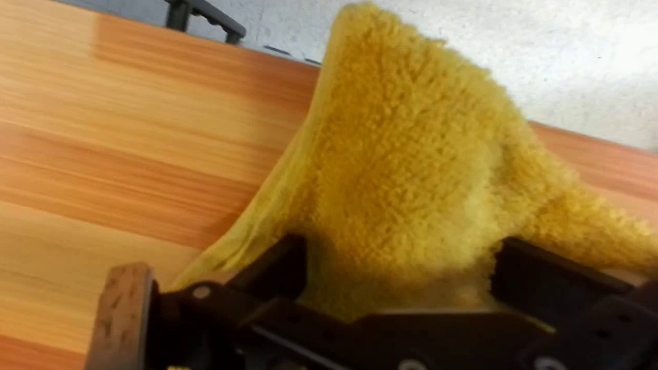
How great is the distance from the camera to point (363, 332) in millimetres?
79

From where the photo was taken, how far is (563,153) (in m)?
0.130

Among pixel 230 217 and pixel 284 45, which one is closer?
pixel 230 217

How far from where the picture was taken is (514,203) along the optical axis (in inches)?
4.95

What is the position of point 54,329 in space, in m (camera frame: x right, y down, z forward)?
(-0.114, 0.060, 0.158)

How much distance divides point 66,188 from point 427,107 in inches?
5.27

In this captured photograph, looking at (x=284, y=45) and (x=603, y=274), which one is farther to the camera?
(x=284, y=45)

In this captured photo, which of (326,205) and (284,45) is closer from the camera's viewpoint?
(326,205)

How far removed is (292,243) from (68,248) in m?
0.093

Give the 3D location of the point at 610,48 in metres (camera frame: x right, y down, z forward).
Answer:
(0.476, -0.232, 0.646)

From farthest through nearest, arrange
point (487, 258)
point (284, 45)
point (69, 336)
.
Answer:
point (284, 45)
point (69, 336)
point (487, 258)

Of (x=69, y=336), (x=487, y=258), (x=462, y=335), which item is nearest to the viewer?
(x=462, y=335)

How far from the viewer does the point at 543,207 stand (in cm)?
12.4

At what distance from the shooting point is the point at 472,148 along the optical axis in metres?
0.120

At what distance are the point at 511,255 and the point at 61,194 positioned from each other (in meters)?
0.163

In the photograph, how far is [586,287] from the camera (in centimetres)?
10.6

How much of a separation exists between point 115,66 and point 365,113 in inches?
3.44

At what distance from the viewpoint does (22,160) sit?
0.461ft

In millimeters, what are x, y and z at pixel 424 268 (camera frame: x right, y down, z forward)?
(32, 28, 127)

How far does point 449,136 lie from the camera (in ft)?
0.387

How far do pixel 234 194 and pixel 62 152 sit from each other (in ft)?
0.213

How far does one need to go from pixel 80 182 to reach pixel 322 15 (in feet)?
1.926

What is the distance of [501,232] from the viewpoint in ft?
0.419
